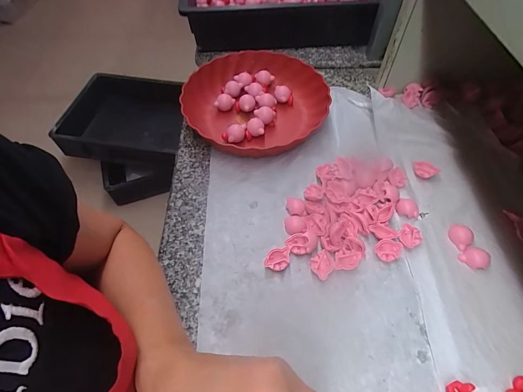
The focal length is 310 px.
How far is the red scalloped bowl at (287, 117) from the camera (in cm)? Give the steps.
Endpoints: (179, 101), (331, 101)
Physical size ≈ 27.1 cm
Size in pixels = 331 - 179 = 152 px
Depth = focal length × physical size / size in pixels = 310 × 27.1 / 152 = 55.3 cm
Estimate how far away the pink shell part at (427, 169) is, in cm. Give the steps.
Endpoints: (412, 162), (438, 172)
Physical size ≈ 4.1 cm
Size in pixels = √((438 - 412)² + (172 - 162)²) = 28 px
Depth = focal length × physical size / size in pixels = 310 × 4.1 / 28 = 45.4 cm
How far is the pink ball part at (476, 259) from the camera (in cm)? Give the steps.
Endpoints: (457, 258), (490, 258)
Physical size ≈ 4.1 cm
Size in pixels = 490 - 457 = 33 px
Depth = focal length × physical size / size in pixels = 310 × 4.1 / 33 = 38.5 cm
